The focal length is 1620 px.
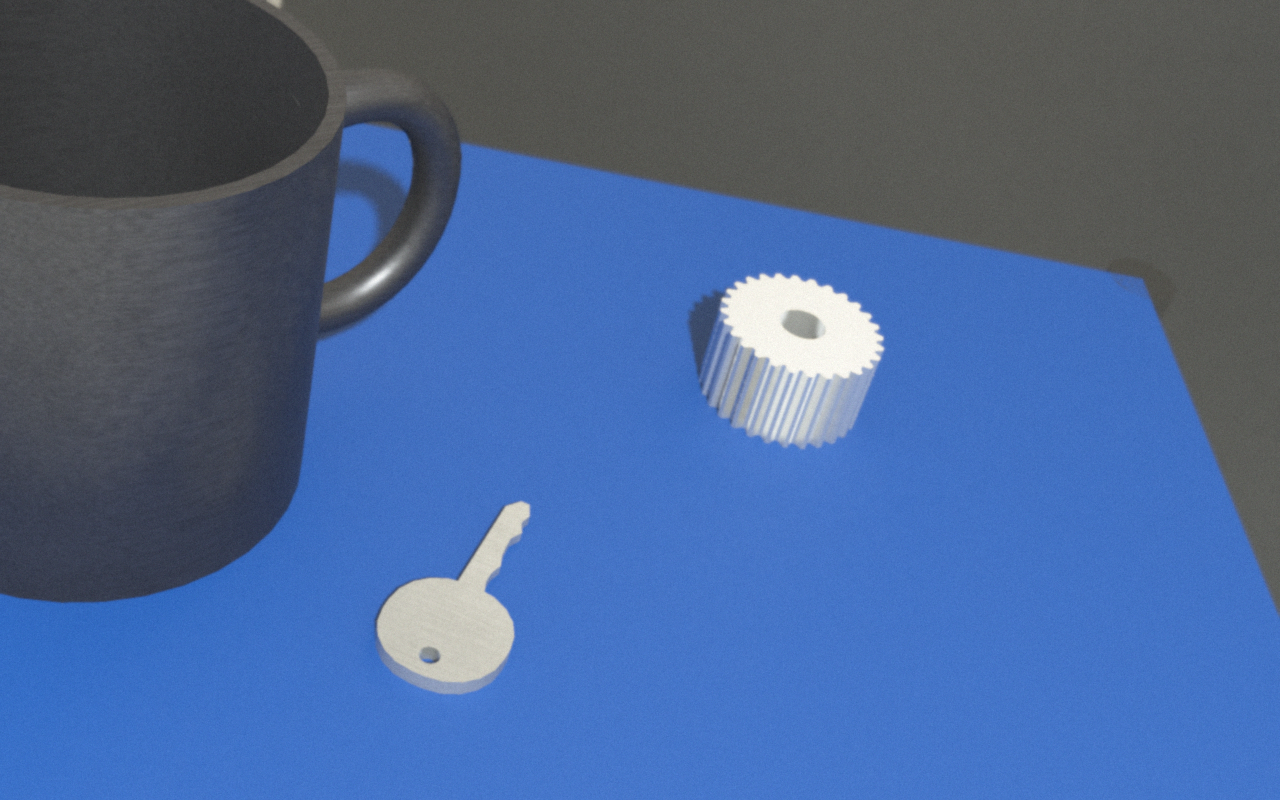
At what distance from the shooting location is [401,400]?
1.138 ft

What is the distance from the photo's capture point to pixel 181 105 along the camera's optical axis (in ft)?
1.02

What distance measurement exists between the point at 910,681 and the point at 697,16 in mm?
744

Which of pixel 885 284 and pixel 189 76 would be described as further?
pixel 885 284

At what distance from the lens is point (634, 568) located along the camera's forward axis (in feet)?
1.06

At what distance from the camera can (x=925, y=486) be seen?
0.36 metres

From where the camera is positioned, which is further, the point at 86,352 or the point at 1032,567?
the point at 1032,567

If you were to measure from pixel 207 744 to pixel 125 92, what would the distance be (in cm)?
12.6

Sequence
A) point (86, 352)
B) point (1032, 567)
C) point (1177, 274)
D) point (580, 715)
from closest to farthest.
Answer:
point (86, 352), point (580, 715), point (1032, 567), point (1177, 274)

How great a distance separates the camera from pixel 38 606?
0.929 feet

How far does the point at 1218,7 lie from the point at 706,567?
498 millimetres

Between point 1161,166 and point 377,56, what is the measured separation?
77.1 centimetres

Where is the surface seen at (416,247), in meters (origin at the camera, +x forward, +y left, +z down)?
(0.332, 0.046, -0.031)

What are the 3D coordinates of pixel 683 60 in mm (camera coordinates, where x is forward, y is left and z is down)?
(1021, -27, -214)

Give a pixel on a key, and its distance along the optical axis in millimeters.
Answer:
[453,620], 298 millimeters

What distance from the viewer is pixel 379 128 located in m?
0.43

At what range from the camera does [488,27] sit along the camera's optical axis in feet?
3.93

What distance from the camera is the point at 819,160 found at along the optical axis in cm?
94.0
